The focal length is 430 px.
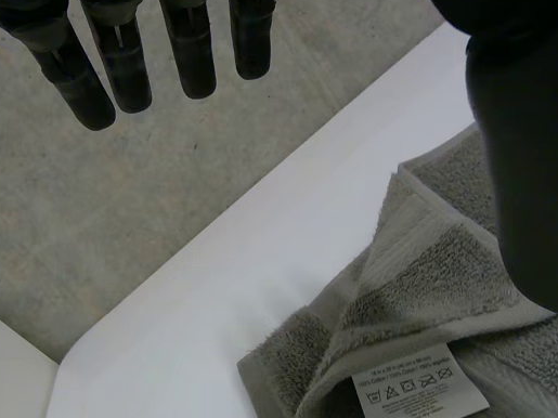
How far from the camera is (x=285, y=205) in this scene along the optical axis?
514 millimetres

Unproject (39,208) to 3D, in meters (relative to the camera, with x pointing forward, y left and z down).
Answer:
(0.552, 0.319, -0.001)

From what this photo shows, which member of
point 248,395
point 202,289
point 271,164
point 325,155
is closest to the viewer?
point 248,395

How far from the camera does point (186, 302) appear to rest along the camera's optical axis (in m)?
0.47

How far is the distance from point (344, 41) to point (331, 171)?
0.824 ft

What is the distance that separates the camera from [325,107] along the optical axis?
66.2 cm

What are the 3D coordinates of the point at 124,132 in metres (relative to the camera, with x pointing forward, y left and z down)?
(0.570, 0.209, -0.103)

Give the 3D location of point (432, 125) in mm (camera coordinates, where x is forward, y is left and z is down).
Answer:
(446, -157, -86)

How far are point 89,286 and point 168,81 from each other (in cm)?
30.9

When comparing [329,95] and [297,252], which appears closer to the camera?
[297,252]

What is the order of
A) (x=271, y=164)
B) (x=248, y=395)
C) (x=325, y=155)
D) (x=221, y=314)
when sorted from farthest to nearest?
(x=271, y=164) → (x=325, y=155) → (x=221, y=314) → (x=248, y=395)

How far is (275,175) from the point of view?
24.35 inches

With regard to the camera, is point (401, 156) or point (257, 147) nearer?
point (401, 156)

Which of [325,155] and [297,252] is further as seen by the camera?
[325,155]

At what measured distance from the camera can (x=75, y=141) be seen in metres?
0.55

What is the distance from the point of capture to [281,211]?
506mm

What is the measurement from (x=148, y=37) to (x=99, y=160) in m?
0.17

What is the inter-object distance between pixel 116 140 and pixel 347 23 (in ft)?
1.24

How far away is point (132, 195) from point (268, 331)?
0.34 meters

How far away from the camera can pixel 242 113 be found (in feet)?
2.03

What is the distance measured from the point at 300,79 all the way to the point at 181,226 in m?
0.28

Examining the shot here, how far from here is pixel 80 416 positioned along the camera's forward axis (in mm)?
414

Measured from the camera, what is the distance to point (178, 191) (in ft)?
2.00
